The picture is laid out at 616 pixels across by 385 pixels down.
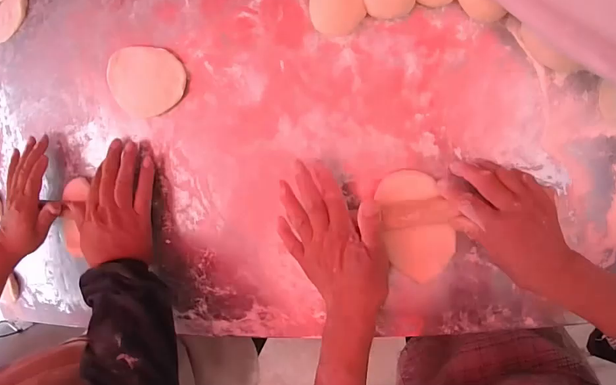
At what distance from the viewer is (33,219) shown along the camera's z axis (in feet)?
1.618

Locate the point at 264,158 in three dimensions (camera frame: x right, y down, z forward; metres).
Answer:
(-0.050, -0.039, 0.456)

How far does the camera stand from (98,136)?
20.42 inches

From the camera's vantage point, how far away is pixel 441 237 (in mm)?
403

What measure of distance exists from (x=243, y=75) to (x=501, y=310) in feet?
1.305

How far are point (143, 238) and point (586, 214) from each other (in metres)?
0.518

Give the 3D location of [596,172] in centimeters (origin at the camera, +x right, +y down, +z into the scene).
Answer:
(30.8, -3.3, 35.4)

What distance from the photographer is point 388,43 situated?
0.400 m

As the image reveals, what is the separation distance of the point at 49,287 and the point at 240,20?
21.58 inches

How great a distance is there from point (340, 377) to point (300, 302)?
0.139 meters

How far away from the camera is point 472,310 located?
0.415m

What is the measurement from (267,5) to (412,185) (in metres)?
0.262

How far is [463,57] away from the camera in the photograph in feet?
1.262

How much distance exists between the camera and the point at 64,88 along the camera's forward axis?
0.522 meters

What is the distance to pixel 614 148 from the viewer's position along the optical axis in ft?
1.133

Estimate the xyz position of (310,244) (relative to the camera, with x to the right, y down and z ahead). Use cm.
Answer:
(0.2, 5.2, 40.1)

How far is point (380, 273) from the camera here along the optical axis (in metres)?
0.362
